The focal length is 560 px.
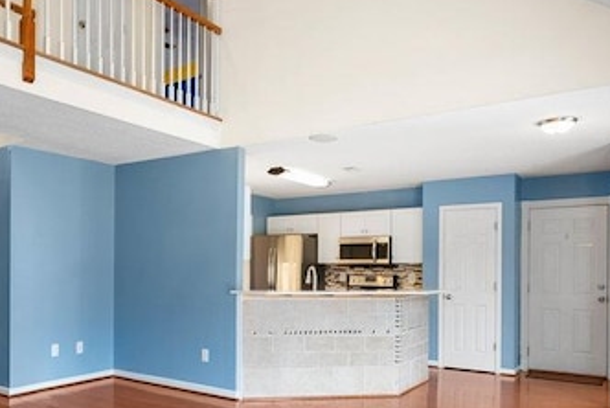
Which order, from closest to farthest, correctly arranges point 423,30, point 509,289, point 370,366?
point 423,30, point 370,366, point 509,289

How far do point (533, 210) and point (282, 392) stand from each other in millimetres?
3891

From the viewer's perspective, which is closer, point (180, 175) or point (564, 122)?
point (564, 122)

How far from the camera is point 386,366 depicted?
5.32 metres

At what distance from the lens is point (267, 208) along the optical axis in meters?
8.68

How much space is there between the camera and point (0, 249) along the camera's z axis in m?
4.86

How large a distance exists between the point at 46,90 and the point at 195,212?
2149mm

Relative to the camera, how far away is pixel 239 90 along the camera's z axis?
204 inches

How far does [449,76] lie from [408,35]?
46cm

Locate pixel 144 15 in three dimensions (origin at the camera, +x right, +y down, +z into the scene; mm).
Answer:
(-1361, -1573, 4690)

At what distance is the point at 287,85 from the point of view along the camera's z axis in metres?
4.94

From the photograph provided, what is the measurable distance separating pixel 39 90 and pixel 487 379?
17.8 feet

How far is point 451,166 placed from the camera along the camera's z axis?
253 inches

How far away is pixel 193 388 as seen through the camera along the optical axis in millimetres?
5208

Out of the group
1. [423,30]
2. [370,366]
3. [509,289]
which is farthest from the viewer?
[509,289]

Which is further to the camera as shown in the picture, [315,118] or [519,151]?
[519,151]

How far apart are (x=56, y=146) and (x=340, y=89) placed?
8.58 feet

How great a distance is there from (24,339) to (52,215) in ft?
4.06

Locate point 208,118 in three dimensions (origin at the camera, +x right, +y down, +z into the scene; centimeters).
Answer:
(-90, -77, 511)

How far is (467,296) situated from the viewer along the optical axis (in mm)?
7009

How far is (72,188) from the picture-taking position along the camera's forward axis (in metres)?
5.48

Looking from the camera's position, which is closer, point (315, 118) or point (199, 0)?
point (315, 118)

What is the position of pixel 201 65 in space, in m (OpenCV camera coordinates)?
(-1.02, -1.32, 5.43)
